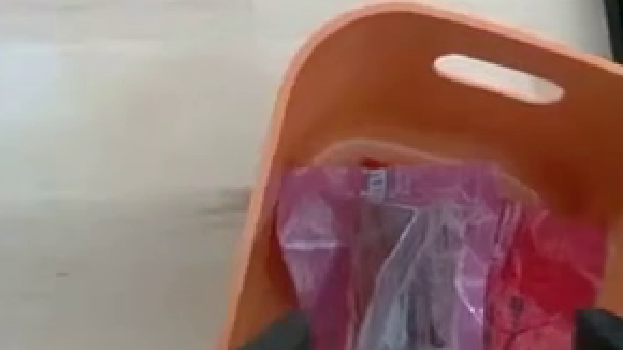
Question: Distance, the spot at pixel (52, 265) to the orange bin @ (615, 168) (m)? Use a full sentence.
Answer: As the crow flies, the spot at pixel (52, 265) to the orange bin @ (615, 168) is 0.153 meters.

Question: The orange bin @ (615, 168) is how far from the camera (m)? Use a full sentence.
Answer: Judging by eye, the orange bin @ (615, 168) is 0.179 meters from the camera.

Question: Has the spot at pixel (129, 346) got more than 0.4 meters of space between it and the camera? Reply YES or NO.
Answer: NO

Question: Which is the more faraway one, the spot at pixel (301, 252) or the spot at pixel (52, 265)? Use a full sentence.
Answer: Of the spot at pixel (301, 252) and the spot at pixel (52, 265), the more distant from the viewpoint is the spot at pixel (52, 265).

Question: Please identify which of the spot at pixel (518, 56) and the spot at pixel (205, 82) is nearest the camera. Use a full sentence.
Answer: Of the spot at pixel (518, 56) and the spot at pixel (205, 82), the camera is closer to the spot at pixel (518, 56).

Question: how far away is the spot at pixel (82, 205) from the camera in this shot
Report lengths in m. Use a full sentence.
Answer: The range from the camera to the spot at pixel (82, 205) is 0.200 meters.

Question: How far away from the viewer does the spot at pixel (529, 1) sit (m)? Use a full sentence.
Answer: The spot at pixel (529, 1) lies at roughly 0.230 meters from the camera.

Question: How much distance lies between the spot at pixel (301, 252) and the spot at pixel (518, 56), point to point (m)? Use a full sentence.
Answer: The 3D distance between the spot at pixel (301, 252) and the spot at pixel (518, 56) comes to 0.069 meters.

